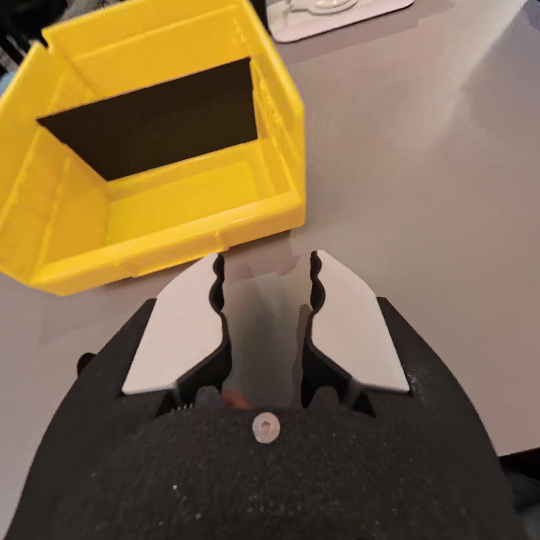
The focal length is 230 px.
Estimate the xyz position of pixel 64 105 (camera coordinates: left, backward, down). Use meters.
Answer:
(0.216, -0.238, -0.173)

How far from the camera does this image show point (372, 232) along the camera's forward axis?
0.192 m

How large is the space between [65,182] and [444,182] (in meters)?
0.345

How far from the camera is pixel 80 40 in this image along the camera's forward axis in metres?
0.256

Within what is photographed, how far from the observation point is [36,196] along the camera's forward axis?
7.14 inches

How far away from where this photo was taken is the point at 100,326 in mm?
195

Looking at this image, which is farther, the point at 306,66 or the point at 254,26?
the point at 306,66

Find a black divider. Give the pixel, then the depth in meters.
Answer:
(157, 119), 0.221 meters

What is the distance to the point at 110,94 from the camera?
300mm

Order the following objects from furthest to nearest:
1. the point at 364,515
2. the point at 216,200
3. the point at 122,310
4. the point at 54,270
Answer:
the point at 216,200 > the point at 122,310 > the point at 54,270 > the point at 364,515

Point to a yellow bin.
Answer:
[163, 222]

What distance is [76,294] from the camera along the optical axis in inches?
8.42

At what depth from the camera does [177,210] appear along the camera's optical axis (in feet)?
0.776

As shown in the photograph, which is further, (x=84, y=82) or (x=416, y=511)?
(x=84, y=82)

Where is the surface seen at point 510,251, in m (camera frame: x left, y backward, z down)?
(-0.177, -0.167, -0.014)

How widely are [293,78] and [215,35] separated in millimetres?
109

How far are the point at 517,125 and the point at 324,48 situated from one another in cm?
27.6

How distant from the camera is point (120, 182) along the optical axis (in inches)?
10.56

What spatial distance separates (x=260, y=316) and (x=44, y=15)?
3.039m
